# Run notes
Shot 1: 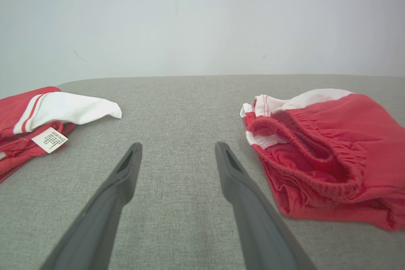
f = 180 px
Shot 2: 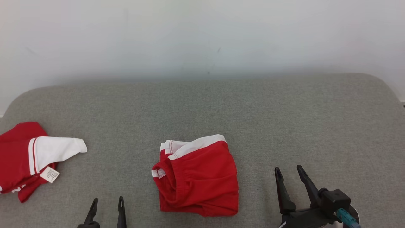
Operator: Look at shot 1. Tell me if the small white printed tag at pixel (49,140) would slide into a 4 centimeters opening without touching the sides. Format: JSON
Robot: {"answer": true}
